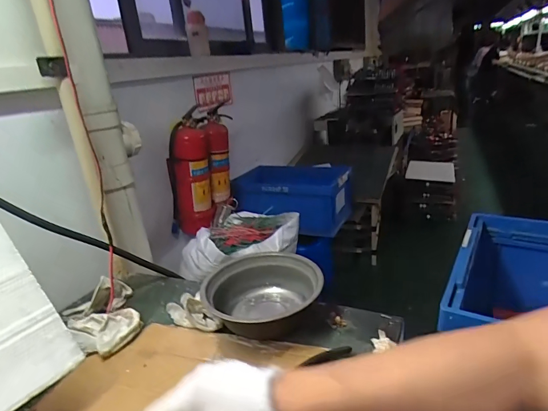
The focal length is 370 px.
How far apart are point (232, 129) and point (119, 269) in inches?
66.35

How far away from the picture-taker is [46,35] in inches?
24.93

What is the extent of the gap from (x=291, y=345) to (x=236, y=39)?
75.97 inches

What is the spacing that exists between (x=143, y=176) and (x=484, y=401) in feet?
4.155

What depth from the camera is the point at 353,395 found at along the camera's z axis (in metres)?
0.311

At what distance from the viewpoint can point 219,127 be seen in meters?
1.422

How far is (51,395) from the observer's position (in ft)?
1.632

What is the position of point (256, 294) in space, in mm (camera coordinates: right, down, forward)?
(-31, 159, 666)

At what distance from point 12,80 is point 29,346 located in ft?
1.507

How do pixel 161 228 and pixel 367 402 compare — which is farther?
pixel 161 228

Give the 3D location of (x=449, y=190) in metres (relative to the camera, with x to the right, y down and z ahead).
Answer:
(1.179, -0.098, 2.515)

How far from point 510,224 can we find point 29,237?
35.25 inches

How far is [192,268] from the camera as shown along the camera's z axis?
1071mm

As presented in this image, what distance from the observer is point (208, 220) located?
150.3 centimetres

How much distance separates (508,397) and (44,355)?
48.6 centimetres

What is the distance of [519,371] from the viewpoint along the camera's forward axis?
0.948 ft

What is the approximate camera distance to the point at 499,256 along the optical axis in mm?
776

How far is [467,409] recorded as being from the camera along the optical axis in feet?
0.980

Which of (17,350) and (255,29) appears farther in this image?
(255,29)

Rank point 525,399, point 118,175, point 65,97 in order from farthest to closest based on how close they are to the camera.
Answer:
point 118,175, point 65,97, point 525,399

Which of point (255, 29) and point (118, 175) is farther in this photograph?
point (255, 29)

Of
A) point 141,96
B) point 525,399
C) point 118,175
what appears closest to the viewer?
point 525,399

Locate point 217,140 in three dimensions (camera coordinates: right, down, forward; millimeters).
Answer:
(-217, -252, 1445)
